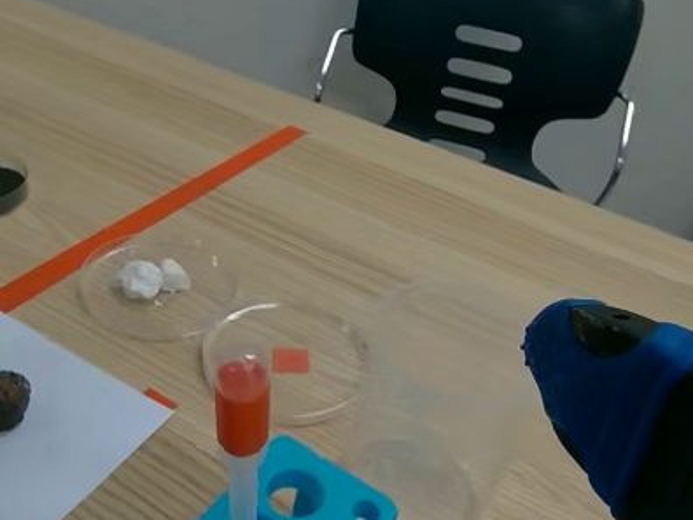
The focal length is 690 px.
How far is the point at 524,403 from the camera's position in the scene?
0.239 metres

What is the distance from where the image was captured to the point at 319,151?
1.928 ft

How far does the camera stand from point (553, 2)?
3.703ft

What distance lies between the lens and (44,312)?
1.213 ft

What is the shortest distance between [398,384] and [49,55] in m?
0.572

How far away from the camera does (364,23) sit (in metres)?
1.183

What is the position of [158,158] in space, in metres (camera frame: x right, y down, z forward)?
(-0.146, -0.078, 0.532)

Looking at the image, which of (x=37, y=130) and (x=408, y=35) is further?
(x=408, y=35)

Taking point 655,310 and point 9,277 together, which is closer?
point 9,277

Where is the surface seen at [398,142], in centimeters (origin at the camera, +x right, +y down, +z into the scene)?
(4.6, -10.5, 63.1)

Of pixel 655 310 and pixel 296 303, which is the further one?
pixel 655 310

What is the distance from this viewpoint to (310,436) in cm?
33.2

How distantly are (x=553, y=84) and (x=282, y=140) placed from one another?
0.744 metres

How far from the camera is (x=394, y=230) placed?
505 millimetres

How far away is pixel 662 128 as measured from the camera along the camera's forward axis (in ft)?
4.781

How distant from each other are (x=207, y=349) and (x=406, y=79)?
0.976m

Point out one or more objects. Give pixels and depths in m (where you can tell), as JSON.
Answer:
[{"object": "dropper", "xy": [240, 470], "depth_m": 0.158}, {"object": "clear beaker", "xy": [440, 417]}]

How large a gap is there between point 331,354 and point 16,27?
1.804ft
